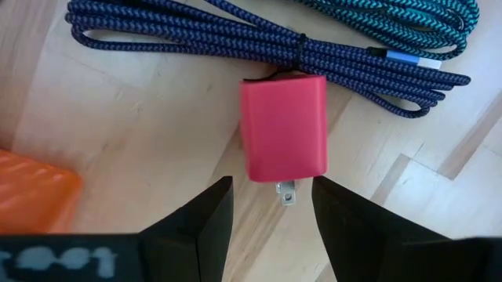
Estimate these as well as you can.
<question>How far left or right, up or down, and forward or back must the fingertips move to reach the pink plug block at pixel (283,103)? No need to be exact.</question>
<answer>Approximately 0cm right, 4cm up and 0cm back.</answer>
